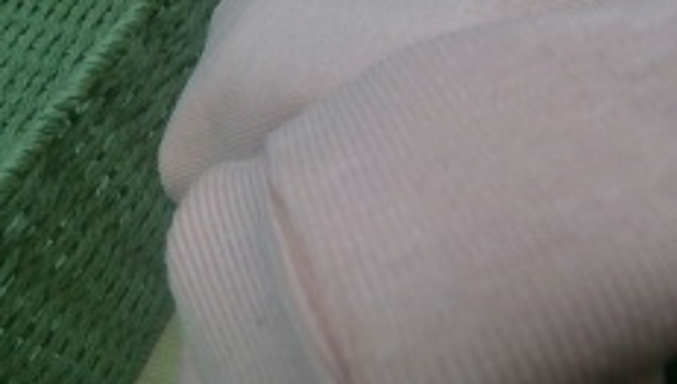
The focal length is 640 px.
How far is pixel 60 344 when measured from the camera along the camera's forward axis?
0.209m

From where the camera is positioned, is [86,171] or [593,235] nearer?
[593,235]

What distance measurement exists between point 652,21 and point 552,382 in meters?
0.035

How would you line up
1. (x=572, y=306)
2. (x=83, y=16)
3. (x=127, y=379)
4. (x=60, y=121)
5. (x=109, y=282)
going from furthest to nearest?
(x=83, y=16), (x=127, y=379), (x=109, y=282), (x=60, y=121), (x=572, y=306)

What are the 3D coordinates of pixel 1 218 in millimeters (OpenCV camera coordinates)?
(-86, 7, 172)

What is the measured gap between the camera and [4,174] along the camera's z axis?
0.170 meters

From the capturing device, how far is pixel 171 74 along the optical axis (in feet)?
0.740

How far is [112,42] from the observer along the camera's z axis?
0.193 metres

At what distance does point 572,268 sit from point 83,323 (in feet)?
0.653

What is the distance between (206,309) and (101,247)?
0.545ft

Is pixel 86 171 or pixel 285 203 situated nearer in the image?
pixel 285 203

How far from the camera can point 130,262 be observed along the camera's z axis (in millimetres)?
235

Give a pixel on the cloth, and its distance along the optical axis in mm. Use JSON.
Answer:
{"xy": [540, 194], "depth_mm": 55}

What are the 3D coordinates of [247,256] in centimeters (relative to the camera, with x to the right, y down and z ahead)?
(-0.9, 0.6, 6.2)

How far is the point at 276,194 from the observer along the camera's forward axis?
6.2 centimetres

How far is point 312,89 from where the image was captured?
7.8cm

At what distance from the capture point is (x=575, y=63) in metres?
0.059
